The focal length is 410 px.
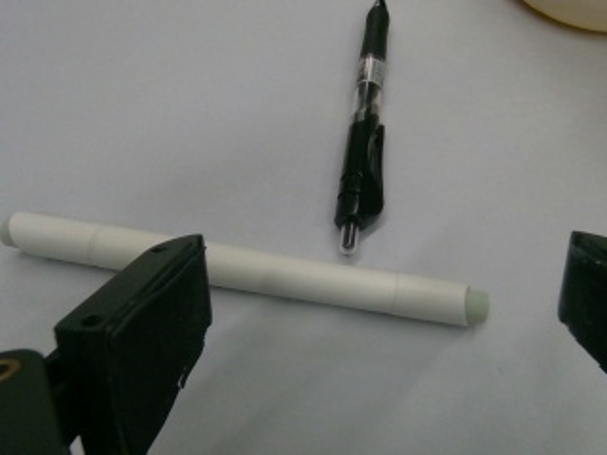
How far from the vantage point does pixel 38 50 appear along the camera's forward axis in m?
0.192

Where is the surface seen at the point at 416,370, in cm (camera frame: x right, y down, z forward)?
(3.3, 4.2, 11.8)

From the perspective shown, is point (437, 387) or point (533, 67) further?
point (533, 67)

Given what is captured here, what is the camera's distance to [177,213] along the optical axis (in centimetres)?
14.8

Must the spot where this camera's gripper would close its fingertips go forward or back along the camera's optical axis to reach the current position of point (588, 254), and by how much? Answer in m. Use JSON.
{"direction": "back", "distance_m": 0.040}

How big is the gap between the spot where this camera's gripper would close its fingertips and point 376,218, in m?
0.033

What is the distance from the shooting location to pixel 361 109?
6.36 inches

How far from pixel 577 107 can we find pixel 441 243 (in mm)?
105

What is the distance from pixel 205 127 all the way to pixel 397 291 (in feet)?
0.331

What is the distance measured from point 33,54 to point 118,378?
0.608ft

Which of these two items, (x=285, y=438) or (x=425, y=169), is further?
(x=425, y=169)

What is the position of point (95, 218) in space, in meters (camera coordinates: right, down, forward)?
(-0.070, -0.003, 0.147)

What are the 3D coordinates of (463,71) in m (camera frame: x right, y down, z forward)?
(0.076, -0.075, 0.189)

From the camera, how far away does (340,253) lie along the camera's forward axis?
0.138 m

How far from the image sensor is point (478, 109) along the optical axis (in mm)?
176

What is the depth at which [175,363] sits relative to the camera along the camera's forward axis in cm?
7.8

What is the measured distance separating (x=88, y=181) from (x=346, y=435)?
0.403 feet

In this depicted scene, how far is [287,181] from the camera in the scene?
155 mm

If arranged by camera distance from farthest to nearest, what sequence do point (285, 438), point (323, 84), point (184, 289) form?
point (323, 84), point (285, 438), point (184, 289)

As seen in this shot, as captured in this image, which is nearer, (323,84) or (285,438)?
(285,438)

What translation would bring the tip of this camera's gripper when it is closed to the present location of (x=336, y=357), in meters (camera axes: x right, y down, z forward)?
(-0.010, 0.031, 0.009)

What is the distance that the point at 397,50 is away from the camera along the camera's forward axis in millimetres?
196

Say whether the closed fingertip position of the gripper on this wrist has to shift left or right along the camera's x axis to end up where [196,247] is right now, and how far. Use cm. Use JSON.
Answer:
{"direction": "left", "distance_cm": 4.2}

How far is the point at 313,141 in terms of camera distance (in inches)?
6.50

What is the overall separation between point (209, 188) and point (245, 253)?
37mm

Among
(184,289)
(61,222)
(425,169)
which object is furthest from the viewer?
(425,169)
